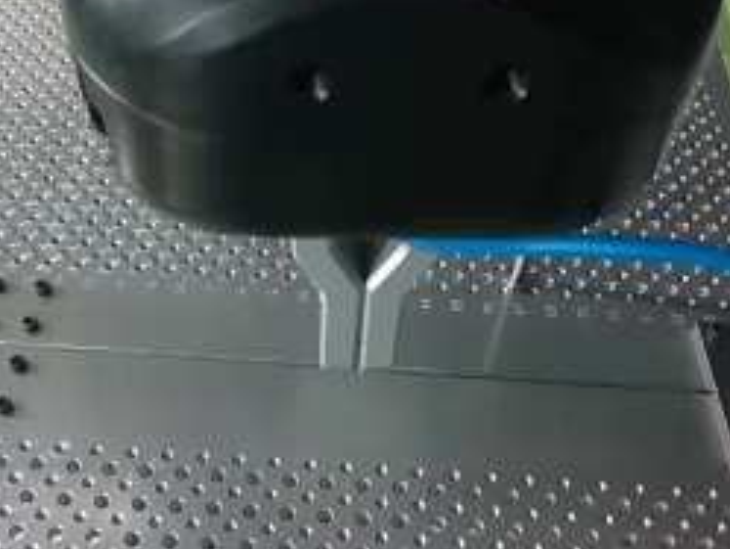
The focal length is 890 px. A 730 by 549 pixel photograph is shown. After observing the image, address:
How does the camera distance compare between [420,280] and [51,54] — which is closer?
[420,280]

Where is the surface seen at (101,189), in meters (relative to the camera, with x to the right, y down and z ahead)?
(-0.188, -0.061, 0.625)

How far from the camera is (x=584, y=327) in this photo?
577 mm

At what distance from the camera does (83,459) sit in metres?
0.480

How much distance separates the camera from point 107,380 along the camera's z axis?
1.695 feet

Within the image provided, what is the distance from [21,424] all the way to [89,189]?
7.78 inches

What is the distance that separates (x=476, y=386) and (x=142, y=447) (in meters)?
0.200

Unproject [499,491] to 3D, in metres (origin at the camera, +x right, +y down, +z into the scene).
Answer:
(0.073, 0.119, 0.491)

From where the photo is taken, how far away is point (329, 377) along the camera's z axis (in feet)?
1.748

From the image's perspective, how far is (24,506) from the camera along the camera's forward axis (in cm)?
45.8

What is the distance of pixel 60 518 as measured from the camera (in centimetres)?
45.6

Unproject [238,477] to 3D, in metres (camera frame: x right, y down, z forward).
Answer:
(-0.069, 0.111, 0.482)

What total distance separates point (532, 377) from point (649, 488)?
3.55 inches

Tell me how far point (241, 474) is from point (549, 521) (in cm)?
16.7

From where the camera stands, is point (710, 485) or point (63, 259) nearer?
point (710, 485)

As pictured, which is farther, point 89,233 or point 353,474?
point 89,233

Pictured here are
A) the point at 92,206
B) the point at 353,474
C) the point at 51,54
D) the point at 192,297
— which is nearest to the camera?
the point at 353,474

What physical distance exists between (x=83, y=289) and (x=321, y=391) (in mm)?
170

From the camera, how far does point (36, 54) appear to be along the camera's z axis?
0.724 meters

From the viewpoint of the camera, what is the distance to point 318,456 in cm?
49.6

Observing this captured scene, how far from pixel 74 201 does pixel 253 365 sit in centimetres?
19.1

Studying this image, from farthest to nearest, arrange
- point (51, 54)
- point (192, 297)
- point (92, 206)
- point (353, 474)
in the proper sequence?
1. point (51, 54)
2. point (92, 206)
3. point (192, 297)
4. point (353, 474)

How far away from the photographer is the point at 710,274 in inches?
24.30
